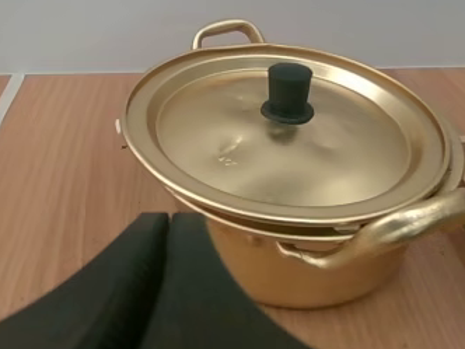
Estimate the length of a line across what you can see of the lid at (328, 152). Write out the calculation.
Real span ≈ 16.4 cm
Endpoints: (138, 83), (433, 190)
Apparent span = √((433 − 138)² + (190 − 83)²) = 314 px
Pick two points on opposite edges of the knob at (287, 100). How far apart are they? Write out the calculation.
Real span ≈ 3.1 cm
Endpoints: (287, 63), (287, 124)
Apparent span = 124 − 63 = 61 px
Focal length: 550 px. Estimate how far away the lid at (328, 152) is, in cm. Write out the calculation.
Depth = focal length × real span ÷ apparent span = 550 × 16.4 ÷ 314 = 28.7 cm
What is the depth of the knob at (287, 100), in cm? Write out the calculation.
Depth = focal length × real span ÷ apparent span = 550 × 3.1 ÷ 61 = 28.0 cm
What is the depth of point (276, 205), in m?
0.228
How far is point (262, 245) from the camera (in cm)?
23.3
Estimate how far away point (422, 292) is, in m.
0.282
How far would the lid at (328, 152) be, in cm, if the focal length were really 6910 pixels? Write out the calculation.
Depth = focal length × real span ÷ apparent span = 6910 × 16.4 ÷ 314 = 360.9 cm
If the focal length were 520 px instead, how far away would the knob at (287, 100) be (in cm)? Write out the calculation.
Depth = focal length × real span ÷ apparent span = 520 × 3.1 ÷ 61 = 26.4 cm
